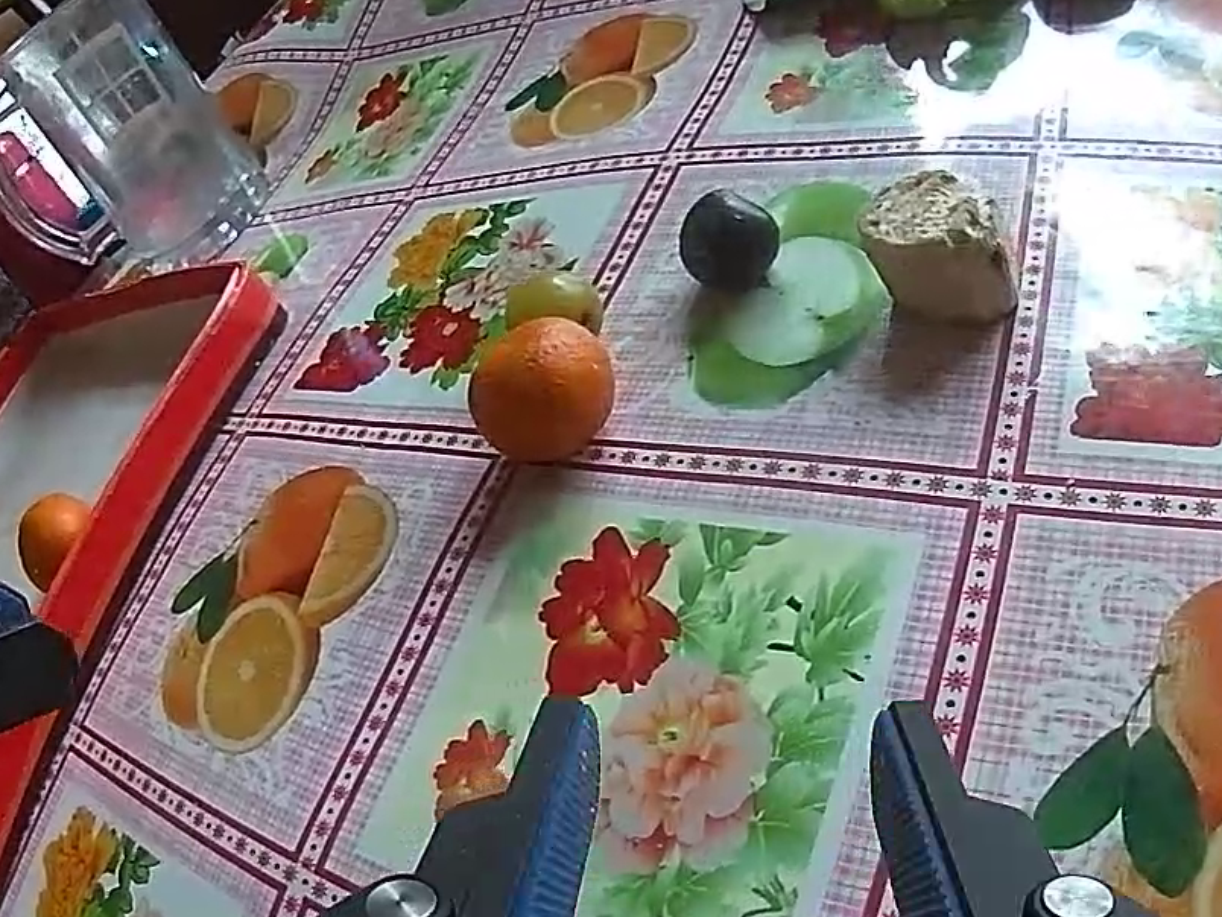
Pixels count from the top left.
<question>What's the minimum gripper opening that fits around the dark plum @ (727, 239)?</question>
<answer>2.7 centimeters</answer>
<question>What's the depth to the beige chunk @ (940, 266)?</question>
<answer>20.7 centimeters</answer>
<question>How much distance lies between the beige chunk @ (940, 266) and the yellow-green fruit @ (557, 300), point to point?</question>
<answer>10.0 centimeters</answer>
<question>What depth would a depth sensor at the camera report for the yellow-green fruit @ (557, 300)?</question>
<answer>24.2 centimeters</answer>
<question>Find the distance between the dark plum @ (727, 239) and the camera.</question>
<answer>24.1 centimeters</answer>
